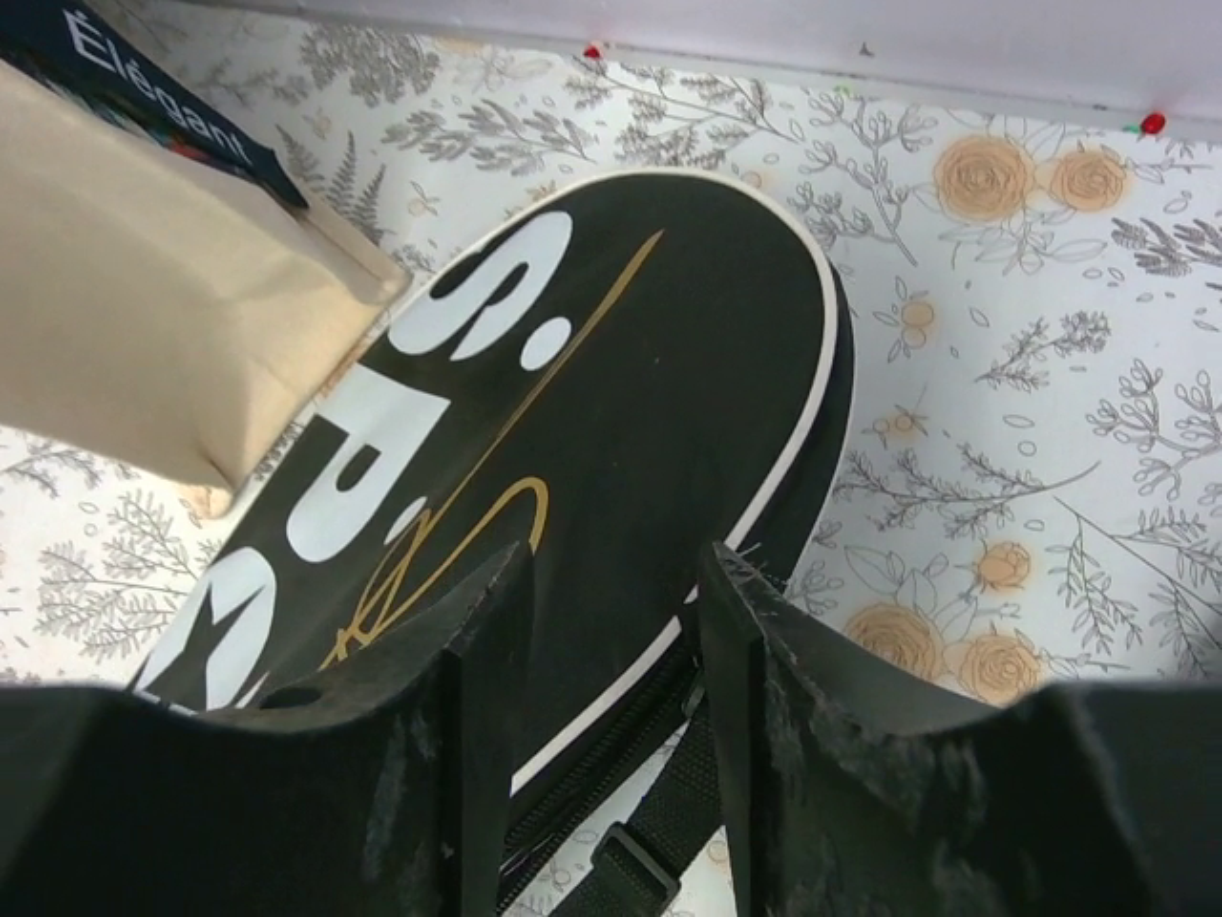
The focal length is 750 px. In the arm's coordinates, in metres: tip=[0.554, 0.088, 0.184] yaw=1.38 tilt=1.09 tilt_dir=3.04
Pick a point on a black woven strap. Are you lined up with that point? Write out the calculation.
Black woven strap: at (642, 858)
Going straight down, the gripper lands at: (630, 572)
Gap right in the image ≈ -0.004 m
Gap up in the image ≈ -0.073 m
Image right, in the arm's axes = (cos(yaw), sin(yaw)) = (cos(1.38), sin(1.38)) = (0.190, 0.982)
Image up, in the arm's axes = (-sin(yaw), cos(yaw)) = (-0.982, 0.190)
Move = gap right * image right + gap up * image up = -0.004 * (0.190, 0.982) + (-0.073) * (-0.982, 0.190) = (0.071, -0.018) m
Goal = tip + move = (0.554, 0.088) + (0.071, -0.018) = (0.625, 0.070) m
Distance to move = sqrt(0.071^2 + (-0.018)^2) = 0.073 m
Lined up (within 0.02 m)? 0.073 >= 0.02, so no
